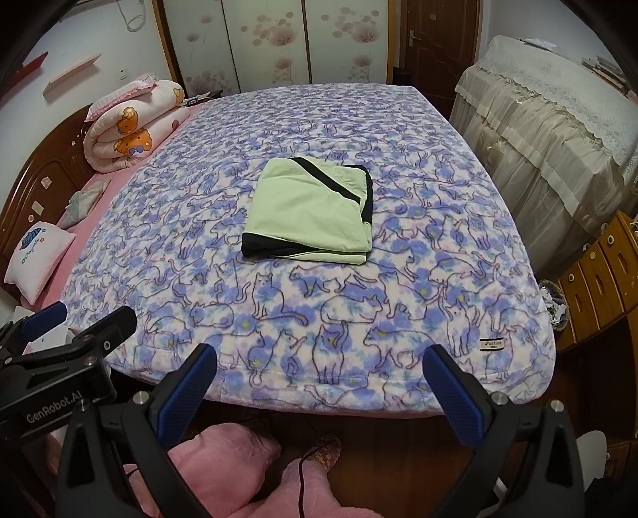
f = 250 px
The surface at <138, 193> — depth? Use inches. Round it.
Around 29 inches.

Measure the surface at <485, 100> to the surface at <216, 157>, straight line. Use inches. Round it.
Around 63 inches.

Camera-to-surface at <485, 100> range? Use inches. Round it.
Around 39 inches.

